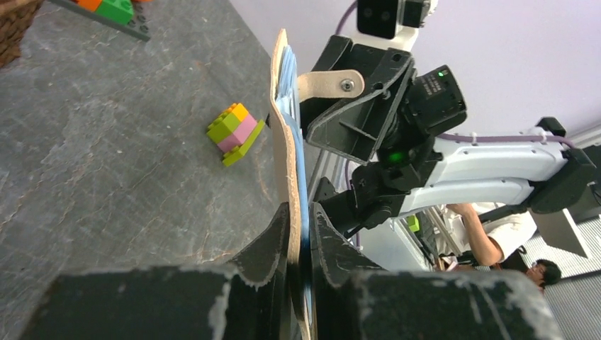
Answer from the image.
How much distance separates the camera from the surface at (59, 18)? Looks like 292 mm.
Which one is more in the foreground, the surface at (326, 15) or the surface at (275, 186)? the surface at (275, 186)
Say the depth of the surface at (220, 199). Roughly 362 mm.
Estimate how far from the lens the surface at (104, 261) is. Roughly 233 mm.
